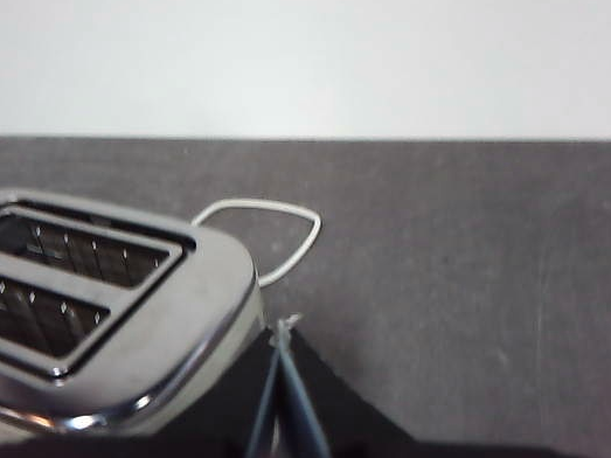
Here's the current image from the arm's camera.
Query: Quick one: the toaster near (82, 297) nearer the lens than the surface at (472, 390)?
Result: yes
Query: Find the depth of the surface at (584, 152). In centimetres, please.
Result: I'd say 73.0 centimetres.
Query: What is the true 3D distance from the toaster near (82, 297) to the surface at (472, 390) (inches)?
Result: Roughly 12.4 inches in a straight line.
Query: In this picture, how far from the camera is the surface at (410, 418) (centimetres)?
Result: 42.0 centimetres or so.
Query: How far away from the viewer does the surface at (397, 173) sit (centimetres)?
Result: The depth is 72.0 centimetres.
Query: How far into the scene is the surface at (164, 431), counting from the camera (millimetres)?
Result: Approximately 79 millimetres.
